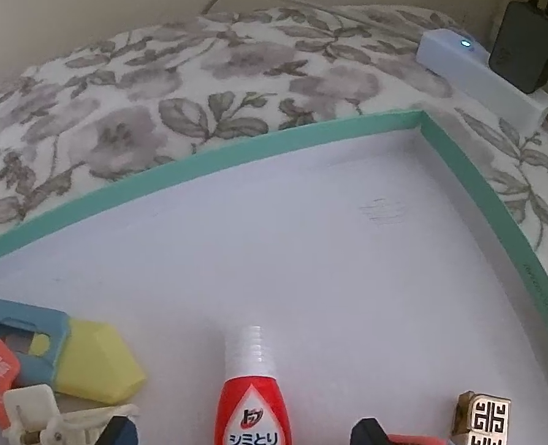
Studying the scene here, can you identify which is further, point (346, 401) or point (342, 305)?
point (342, 305)

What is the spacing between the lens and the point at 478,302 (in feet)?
0.53

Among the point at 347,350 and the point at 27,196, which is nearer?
the point at 347,350

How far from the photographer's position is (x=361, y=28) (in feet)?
1.11

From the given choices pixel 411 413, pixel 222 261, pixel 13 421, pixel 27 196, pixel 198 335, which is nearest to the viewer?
pixel 13 421

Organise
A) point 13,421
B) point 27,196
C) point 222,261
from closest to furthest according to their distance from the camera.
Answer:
1. point 13,421
2. point 222,261
3. point 27,196

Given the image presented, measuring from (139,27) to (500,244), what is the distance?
0.42m

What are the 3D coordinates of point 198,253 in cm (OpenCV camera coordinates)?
(-3.6, 1.5, 17.9)

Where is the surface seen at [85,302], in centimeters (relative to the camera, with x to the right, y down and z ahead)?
(-9.3, 3.6, 16.6)

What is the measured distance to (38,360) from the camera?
0.429 ft

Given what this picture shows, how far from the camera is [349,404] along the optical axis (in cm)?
13.5

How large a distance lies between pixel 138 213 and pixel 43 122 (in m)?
0.17

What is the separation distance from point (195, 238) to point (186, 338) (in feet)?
0.17

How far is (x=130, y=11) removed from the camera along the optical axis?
0.37 meters

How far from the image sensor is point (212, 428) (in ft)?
0.43

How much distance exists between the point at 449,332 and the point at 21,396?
6.87 inches

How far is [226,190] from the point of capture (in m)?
0.20

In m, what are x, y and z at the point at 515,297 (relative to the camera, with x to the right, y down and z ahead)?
(0.120, 0.028, 0.158)

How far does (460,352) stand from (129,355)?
5.71 inches

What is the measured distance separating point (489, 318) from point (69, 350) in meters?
0.19

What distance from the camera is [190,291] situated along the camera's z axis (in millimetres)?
167

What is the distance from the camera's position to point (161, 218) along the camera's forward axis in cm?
19.2
